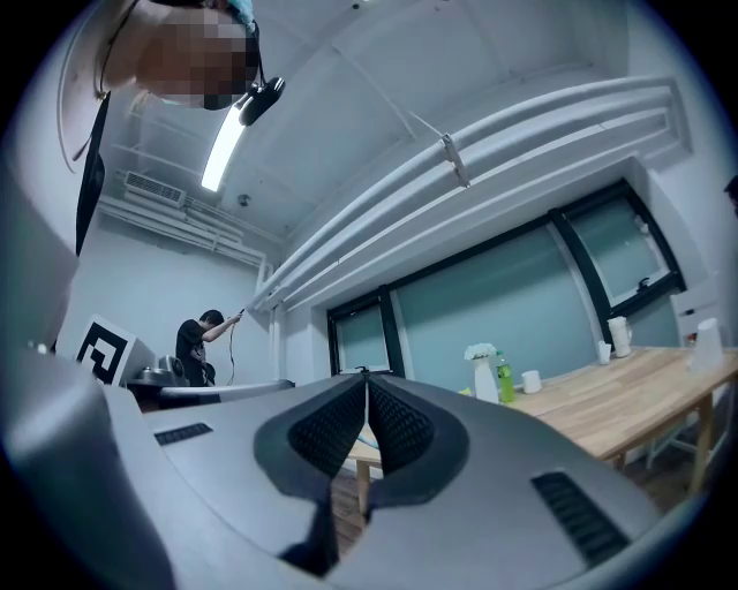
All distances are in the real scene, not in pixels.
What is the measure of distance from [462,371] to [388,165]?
2.143m

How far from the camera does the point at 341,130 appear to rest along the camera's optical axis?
150.4 cm

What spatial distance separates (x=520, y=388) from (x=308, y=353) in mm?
1935

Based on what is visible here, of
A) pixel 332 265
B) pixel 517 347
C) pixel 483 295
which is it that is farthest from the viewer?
pixel 332 265

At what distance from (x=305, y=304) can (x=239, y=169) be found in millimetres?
1980

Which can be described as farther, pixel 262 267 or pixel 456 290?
pixel 262 267

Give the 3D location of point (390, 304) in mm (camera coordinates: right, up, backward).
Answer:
(202, -137, -1705)

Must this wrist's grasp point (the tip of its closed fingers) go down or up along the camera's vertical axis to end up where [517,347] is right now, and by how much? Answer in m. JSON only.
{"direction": "down", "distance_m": 0.352}

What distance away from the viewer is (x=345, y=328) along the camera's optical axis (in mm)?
2055

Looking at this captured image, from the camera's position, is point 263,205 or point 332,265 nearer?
point 332,265

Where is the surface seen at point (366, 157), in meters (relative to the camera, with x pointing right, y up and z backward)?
(-0.046, 1.634, -1.817)

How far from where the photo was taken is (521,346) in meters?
0.975

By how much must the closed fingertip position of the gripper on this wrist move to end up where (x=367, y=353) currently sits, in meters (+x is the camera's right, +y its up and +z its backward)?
(-0.021, -0.603, -1.662)

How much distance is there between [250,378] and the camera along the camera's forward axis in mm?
1885

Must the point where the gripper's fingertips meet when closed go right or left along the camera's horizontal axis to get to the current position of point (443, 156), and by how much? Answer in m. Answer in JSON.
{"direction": "right", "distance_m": 0.415}

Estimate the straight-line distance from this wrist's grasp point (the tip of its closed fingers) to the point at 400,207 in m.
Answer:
1.214

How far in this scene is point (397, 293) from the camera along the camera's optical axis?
69.15 inches

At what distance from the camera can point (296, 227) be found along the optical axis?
8.834 ft

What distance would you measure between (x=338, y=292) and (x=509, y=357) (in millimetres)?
1633

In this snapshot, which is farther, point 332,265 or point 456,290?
point 332,265

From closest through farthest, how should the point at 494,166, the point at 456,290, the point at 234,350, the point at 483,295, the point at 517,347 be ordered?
the point at 494,166
the point at 517,347
the point at 483,295
the point at 456,290
the point at 234,350

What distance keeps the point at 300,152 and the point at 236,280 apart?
6.467 feet

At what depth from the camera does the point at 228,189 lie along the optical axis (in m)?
1.799

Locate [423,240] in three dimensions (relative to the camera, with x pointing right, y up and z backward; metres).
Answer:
(0.426, 0.402, -1.313)

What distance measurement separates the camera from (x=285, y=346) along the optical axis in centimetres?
222.8

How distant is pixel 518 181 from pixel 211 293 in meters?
3.456

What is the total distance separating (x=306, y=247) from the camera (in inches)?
54.13
